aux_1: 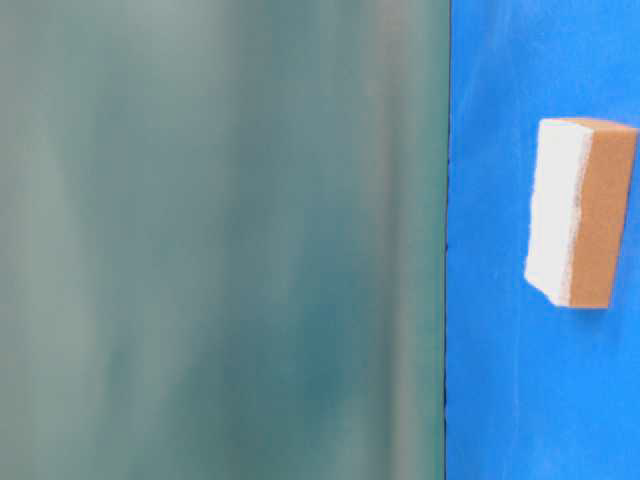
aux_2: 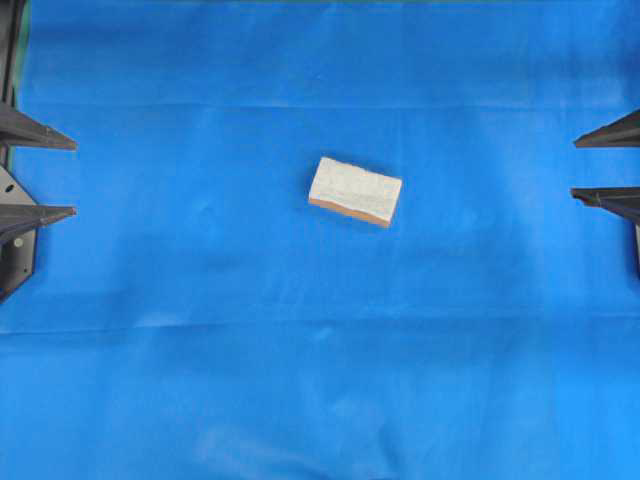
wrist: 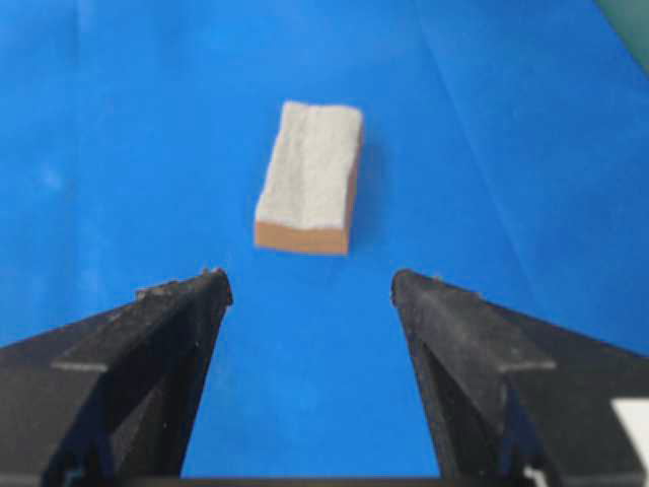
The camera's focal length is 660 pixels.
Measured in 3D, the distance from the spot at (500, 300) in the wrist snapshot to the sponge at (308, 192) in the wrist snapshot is 0.135 metres.
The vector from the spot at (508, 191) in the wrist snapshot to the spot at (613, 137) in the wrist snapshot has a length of 0.098 metres.
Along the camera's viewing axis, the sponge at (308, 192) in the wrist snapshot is 0.414 metres out.
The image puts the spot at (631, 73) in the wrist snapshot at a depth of 0.518 metres.
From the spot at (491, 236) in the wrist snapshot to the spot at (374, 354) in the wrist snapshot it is 0.115 metres.
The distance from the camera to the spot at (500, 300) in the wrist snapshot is 0.401 metres.
